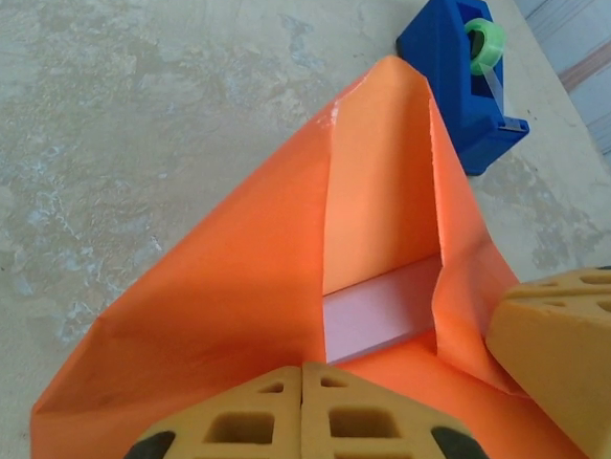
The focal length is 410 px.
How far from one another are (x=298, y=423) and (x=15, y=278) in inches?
8.19

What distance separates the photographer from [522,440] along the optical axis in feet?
0.365

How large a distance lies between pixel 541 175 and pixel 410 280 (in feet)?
1.274

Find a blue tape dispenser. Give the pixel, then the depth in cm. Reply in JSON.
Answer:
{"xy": [466, 84], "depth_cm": 34.8}

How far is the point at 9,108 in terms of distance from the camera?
238 mm

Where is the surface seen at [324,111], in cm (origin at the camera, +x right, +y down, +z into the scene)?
(0.4, -2.6, 9.1)

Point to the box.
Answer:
[380, 312]

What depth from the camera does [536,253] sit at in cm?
39.6

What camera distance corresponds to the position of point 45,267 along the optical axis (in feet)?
0.711

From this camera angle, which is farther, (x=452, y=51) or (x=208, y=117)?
(x=452, y=51)

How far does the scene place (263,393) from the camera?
0.250 feet

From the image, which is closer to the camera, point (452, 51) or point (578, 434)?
point (578, 434)

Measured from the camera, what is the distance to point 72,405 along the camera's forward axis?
0.099 m

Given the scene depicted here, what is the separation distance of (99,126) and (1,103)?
54 millimetres

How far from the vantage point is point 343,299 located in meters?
0.134

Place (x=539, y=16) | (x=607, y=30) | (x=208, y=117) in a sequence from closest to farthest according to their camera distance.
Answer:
(x=208, y=117) < (x=607, y=30) < (x=539, y=16)

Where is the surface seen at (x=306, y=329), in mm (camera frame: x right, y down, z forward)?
(0, 23, 95)

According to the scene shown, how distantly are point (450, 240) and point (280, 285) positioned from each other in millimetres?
51

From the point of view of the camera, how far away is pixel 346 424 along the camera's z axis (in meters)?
0.072
